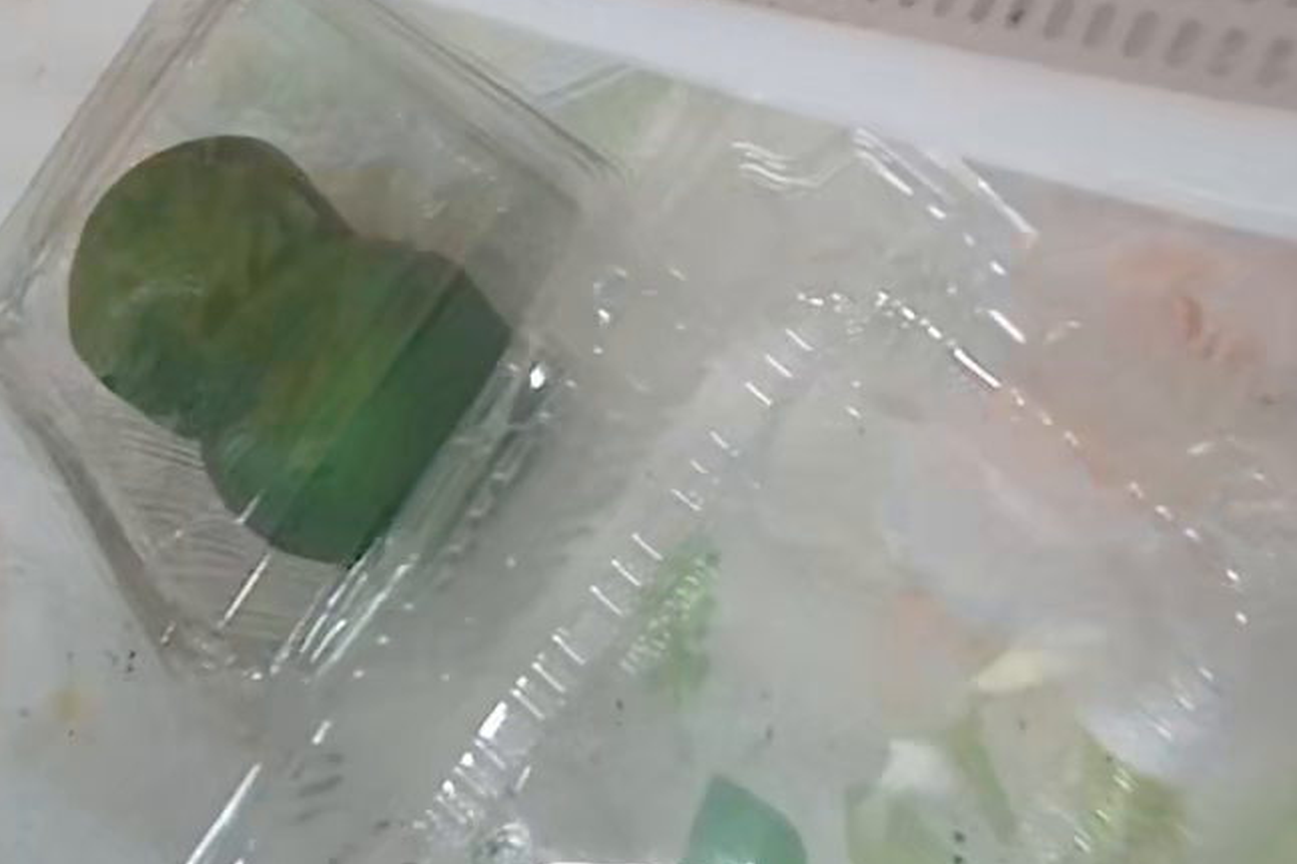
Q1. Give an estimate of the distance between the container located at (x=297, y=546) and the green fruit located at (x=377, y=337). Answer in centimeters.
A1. About 4.9 cm

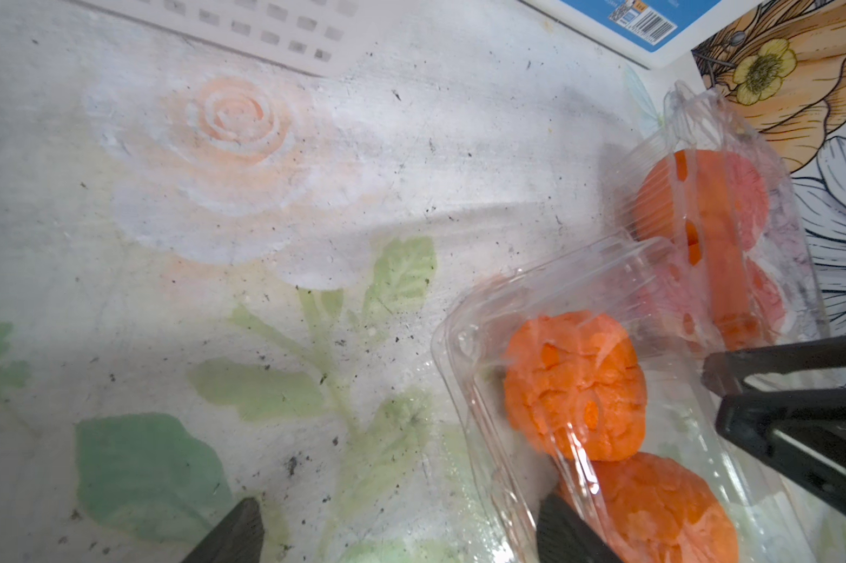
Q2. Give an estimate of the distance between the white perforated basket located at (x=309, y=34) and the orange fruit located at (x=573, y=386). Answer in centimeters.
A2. About 16.5 cm

